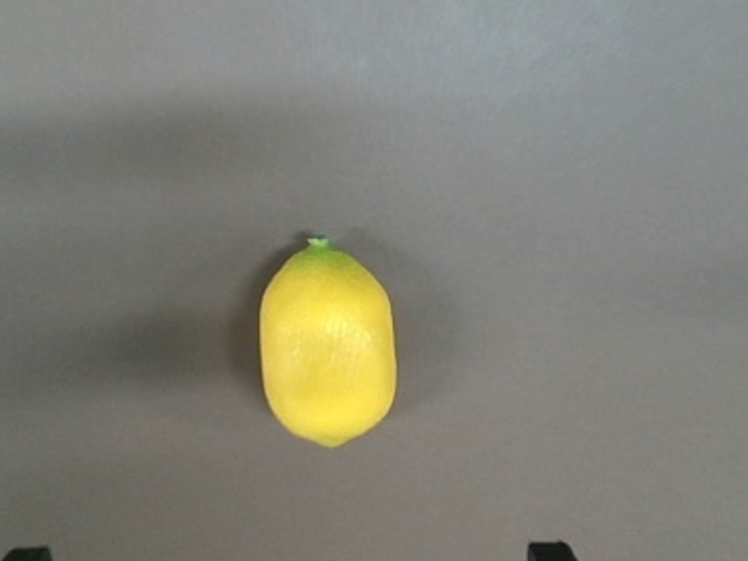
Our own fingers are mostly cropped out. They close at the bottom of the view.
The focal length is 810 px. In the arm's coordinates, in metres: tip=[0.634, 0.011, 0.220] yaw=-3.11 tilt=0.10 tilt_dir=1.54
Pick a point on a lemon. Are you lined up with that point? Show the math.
Lemon: pixel (329, 333)
Spot straight below the gripper: (318, 319)
Offset right in the image: about 0.005 m
Offset up in the image: about -0.005 m
Image right, in the arm's axes = (cos(yaw), sin(yaw)) = (cos(-3.11), sin(-3.11)) = (-1.000, -0.032)
Image up, in the arm's axes = (-sin(yaw), cos(yaw)) = (0.032, -1.000)
Move = offset right * image right + offset up * image up = 0.005 * (-1.000, -0.032) + (-0.005) * (0.032, -1.000) = (-0.005, 0.005) m
Goal = tip + move = (0.634, 0.011) + (-0.005, 0.005) = (0.629, 0.016) m
Distance to move = sqrt((-0.005)^2 + 0.005^2) = 0.007 m
Lined up (within 0.02 m)? 0.007 < 0.02, so yes
